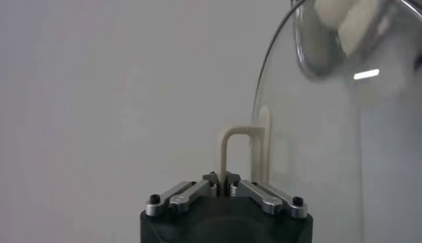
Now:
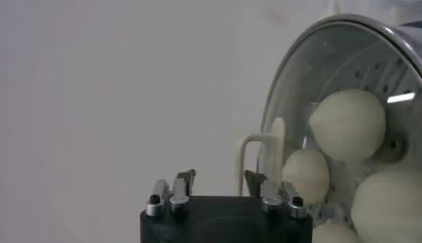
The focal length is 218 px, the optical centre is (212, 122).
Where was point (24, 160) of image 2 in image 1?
[81, 90]
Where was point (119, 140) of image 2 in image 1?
[157, 63]
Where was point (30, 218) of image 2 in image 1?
[90, 139]
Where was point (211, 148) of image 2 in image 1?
[241, 59]
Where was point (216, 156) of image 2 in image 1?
[246, 65]
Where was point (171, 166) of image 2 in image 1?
[205, 80]
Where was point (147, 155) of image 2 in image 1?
[183, 73]
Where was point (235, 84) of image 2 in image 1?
out of view
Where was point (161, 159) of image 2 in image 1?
[196, 75]
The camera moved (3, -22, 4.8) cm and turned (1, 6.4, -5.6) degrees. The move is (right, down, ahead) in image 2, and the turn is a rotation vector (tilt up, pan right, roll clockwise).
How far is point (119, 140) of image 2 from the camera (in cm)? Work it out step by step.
Match in image 1: (157, 63)
Lens distortion: small
With the camera's turn undone = (157, 63) rotated by (-1, -6.4, 5.6) degrees = (137, 59)
Disparity in y = 59 − 140 = -81 px
Pixels from centre = 59 − 122 = -63 px
Depth = (focal length × move down − pixels from centre × move ahead) / disparity = (218 × (-22) − (-63) × 4.8) / (-81) = (-4796 − (-302.4)) / (-81) = -4493.6 / (-81) = 55.5 cm
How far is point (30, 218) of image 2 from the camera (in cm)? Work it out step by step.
Match in image 1: (90, 139)
Lens distortion: small
With the camera's turn undone = (90, 139) rotated by (-1, -6.4, 5.6) degrees = (54, 130)
Disparity in y = 130 − 218 = -88 px
Pixels from centre = 130 − 122 = 8 px
Depth = (focal length × move down − pixels from centre × move ahead) / disparity = (218 × (-22) − 8 × 4.8) / (-88) = (-4796 − 38.4) / (-88) = -4834.4 / (-88) = 54.9 cm
